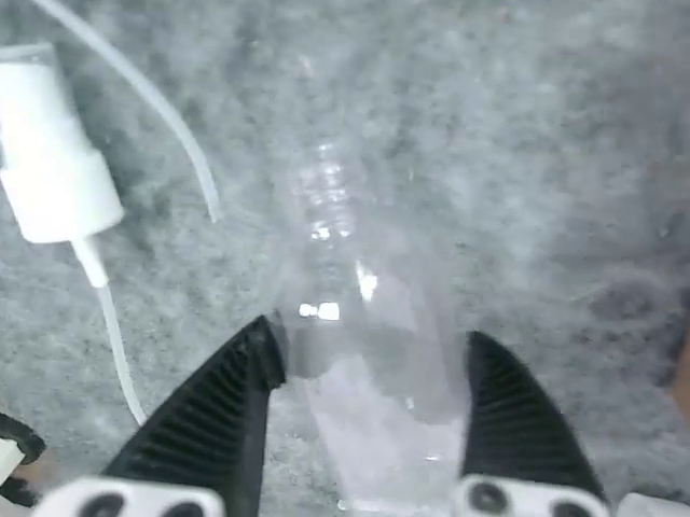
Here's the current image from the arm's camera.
1. Determine the distance from the surface at x=480, y=117 to the surface at x=107, y=105. Give it in millimeters.
93 millimetres
2. For this image, determine the depth of the surface at x=391, y=225. Give it in millimeters.
129 millimetres
3. Does the surface at x=480, y=117 appear closer to the camera than the surface at x=99, y=447 in this picture? Yes or no?
Yes
